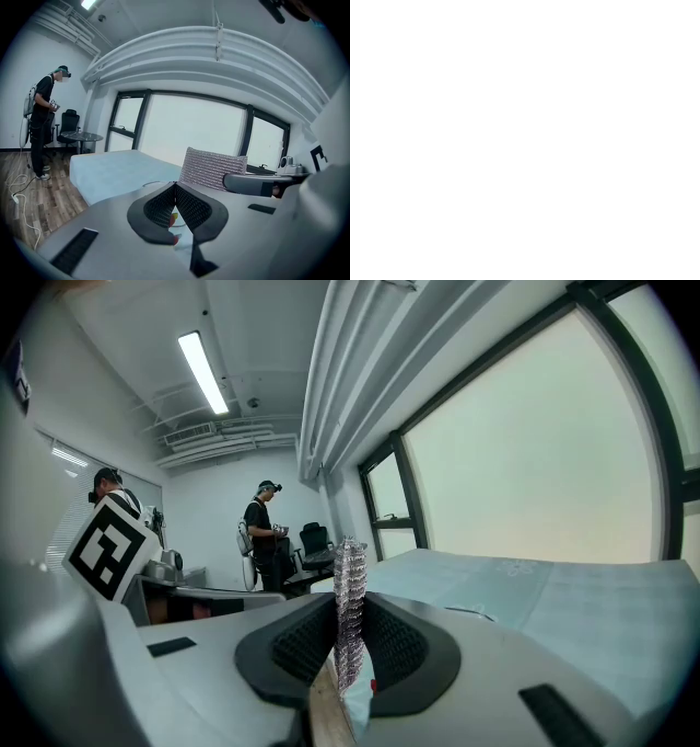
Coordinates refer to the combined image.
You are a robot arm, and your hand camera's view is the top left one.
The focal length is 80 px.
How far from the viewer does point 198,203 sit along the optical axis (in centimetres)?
6.5

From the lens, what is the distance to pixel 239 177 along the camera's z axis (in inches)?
3.99

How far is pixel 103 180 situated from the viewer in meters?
0.33

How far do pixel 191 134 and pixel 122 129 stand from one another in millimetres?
1407

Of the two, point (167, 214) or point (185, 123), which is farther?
point (185, 123)

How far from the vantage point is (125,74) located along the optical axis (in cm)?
121.4

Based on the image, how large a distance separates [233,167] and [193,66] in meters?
1.28

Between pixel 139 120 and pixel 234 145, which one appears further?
pixel 139 120

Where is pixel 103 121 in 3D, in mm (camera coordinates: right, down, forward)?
(-1584, -427, 1486)

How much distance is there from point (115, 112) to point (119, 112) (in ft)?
0.44

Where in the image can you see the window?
(127,115)

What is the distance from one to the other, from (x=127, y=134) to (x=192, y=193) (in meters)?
1.75

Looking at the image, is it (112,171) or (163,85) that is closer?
(112,171)

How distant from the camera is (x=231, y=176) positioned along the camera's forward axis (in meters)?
0.11

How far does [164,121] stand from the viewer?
134.6 centimetres

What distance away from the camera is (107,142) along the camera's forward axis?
1703mm

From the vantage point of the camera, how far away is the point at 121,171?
0.49 metres

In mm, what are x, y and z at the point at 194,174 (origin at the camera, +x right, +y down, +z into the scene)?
(39, 67, 157)
